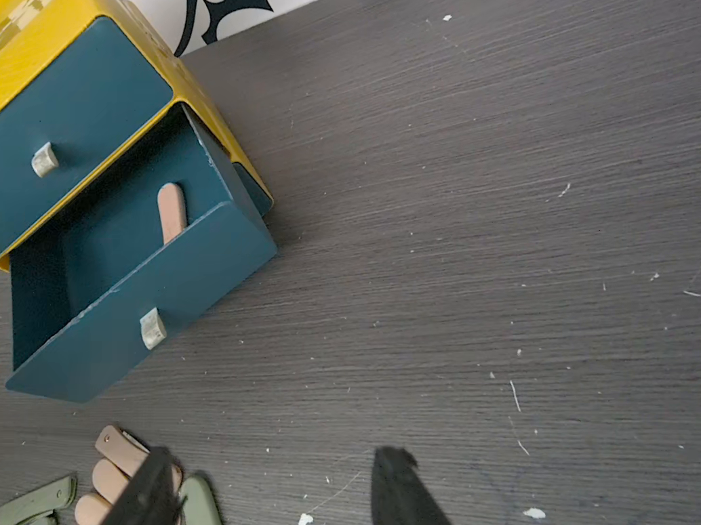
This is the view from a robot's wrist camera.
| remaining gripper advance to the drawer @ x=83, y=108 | 229 mm |
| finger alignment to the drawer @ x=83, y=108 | Left by 133 mm, then up by 11 mm |
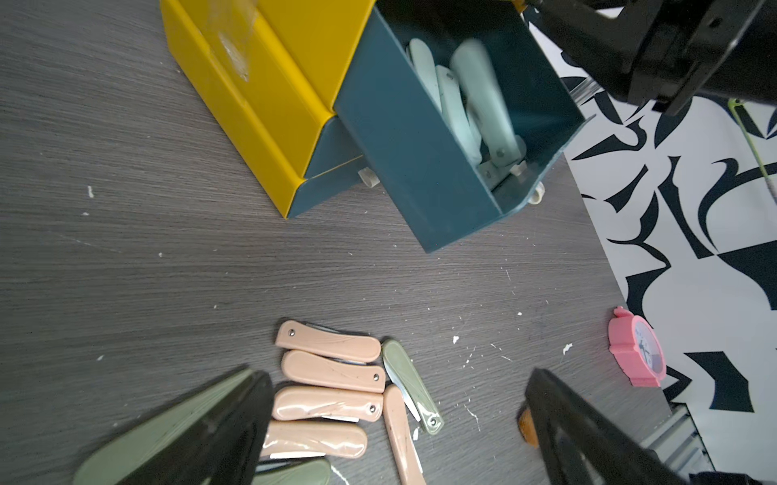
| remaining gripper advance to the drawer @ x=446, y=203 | 66 mm |
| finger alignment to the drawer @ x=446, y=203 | Right by 25 mm, then up by 39 mm |
